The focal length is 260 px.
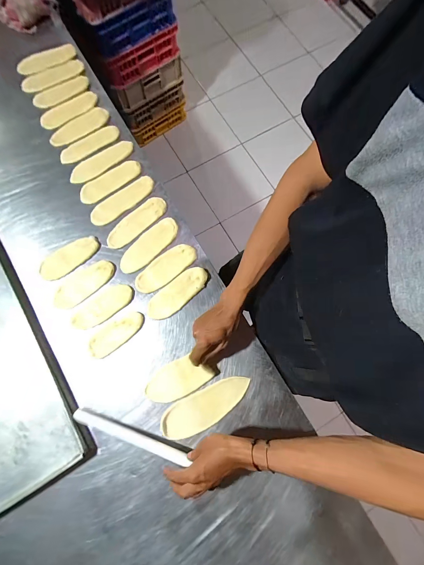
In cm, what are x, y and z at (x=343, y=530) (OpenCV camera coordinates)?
(26.1, 49.4, 51.5)

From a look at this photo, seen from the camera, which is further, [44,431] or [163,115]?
[163,115]

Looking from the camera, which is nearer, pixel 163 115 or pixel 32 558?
pixel 32 558

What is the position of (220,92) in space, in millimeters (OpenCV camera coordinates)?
(55, -1279, 1735)

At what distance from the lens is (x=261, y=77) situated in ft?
5.691

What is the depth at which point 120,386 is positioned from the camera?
1.908 feet

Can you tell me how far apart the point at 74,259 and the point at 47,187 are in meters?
0.220

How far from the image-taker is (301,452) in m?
0.383

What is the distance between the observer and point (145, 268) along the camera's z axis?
2.031ft

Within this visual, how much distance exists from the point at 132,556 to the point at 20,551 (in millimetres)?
235

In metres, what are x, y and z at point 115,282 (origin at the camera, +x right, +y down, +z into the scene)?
(-0.225, 0.000, 0.605)

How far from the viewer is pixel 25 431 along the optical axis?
0.557 meters

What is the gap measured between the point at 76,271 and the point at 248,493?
623mm

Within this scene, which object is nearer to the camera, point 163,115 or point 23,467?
point 23,467

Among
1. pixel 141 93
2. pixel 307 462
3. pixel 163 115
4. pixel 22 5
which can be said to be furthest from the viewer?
pixel 163 115

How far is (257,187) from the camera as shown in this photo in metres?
1.754

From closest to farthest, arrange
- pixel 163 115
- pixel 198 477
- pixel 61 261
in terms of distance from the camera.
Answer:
pixel 198 477 < pixel 61 261 < pixel 163 115

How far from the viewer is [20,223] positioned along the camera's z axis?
2.174 feet

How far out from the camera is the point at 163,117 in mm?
1548

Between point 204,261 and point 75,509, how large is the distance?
58.6 centimetres

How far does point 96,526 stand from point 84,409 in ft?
0.723

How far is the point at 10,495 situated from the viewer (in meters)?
0.517

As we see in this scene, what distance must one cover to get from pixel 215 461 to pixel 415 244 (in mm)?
426
